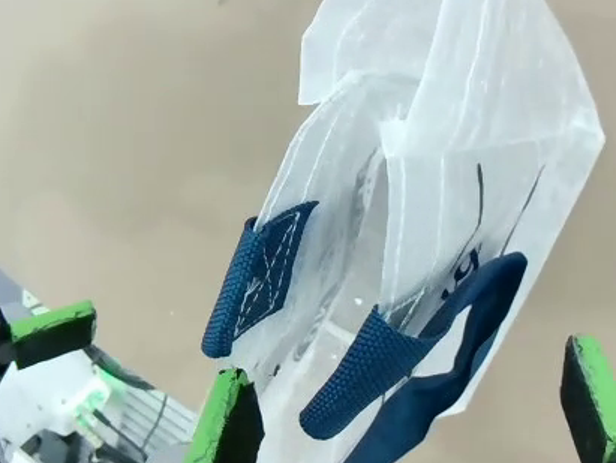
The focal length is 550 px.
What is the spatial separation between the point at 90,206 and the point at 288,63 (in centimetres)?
29.0

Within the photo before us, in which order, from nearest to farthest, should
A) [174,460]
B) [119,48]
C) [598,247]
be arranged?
[174,460], [598,247], [119,48]

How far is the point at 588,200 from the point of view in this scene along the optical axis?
341 millimetres

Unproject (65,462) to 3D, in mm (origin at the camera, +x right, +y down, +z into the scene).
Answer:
(-566, 531, 1108)

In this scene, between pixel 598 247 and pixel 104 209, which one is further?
pixel 104 209

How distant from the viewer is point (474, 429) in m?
0.430

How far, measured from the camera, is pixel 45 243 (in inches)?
24.82

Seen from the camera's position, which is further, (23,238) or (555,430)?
(23,238)

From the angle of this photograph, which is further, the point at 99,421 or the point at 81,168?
the point at 99,421

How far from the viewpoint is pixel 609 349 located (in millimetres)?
359

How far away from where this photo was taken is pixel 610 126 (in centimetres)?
32.0

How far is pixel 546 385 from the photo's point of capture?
0.390 meters

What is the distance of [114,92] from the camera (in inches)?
20.11

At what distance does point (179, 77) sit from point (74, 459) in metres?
0.986

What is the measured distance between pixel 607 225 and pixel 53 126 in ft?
1.829

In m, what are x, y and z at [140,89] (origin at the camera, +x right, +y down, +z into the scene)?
(-0.161, -0.135, 0.495)

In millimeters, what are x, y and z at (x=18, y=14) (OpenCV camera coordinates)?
(-346, -255, 554)

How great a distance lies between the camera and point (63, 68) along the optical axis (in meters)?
0.538

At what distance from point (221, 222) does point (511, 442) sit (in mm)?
320

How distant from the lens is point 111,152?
0.534m

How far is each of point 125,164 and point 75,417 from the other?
0.641 m

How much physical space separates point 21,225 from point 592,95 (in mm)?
653

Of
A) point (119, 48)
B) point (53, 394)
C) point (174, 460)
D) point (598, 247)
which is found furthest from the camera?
point (53, 394)
